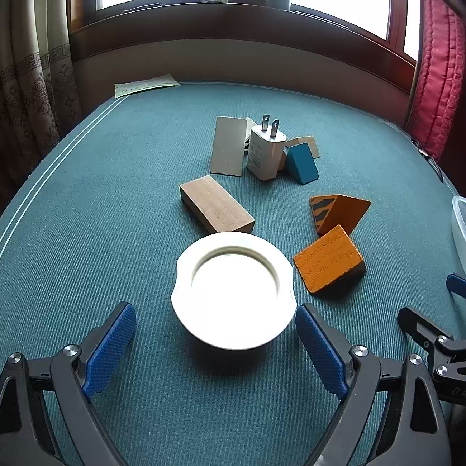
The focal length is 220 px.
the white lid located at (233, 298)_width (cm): 6
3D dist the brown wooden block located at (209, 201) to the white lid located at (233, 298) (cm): 8
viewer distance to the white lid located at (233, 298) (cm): 11
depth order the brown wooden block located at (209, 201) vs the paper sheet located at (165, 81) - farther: paper sheet
